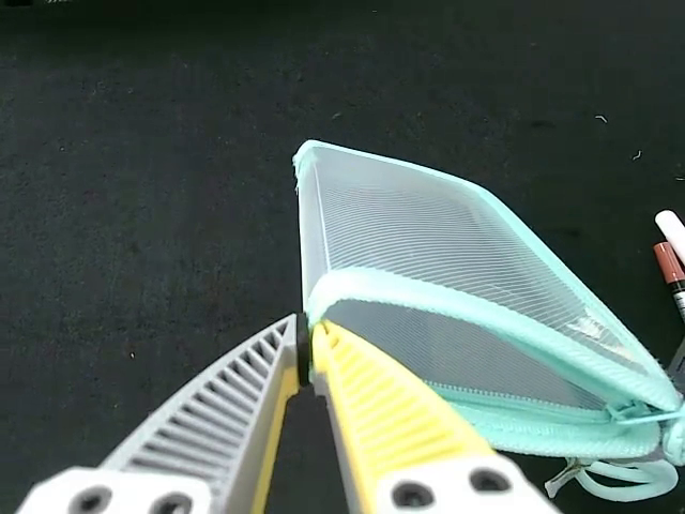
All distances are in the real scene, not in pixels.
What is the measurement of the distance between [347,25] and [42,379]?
13.30 inches

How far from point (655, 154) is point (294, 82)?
264 mm

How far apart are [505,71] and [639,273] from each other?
17.9 centimetres

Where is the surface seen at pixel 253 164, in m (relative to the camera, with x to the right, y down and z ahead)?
(-0.054, -0.060, 0.339)

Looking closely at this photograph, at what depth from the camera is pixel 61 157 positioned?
34.6cm

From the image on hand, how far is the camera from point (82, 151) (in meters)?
0.348

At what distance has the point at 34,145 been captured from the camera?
0.352m

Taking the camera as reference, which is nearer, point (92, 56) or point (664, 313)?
point (664, 313)

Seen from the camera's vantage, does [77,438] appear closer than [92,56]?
Yes

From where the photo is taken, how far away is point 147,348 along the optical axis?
0.285 metres

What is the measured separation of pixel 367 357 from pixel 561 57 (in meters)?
0.366

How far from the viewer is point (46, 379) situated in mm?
280

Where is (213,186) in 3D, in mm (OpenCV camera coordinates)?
(-80, -43, 332)

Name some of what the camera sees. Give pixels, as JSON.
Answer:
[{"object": "pouch", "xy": [428, 246]}]

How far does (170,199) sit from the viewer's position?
0.328m

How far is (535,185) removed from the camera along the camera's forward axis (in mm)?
332

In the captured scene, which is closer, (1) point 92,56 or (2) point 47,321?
(2) point 47,321

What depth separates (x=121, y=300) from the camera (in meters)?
0.298
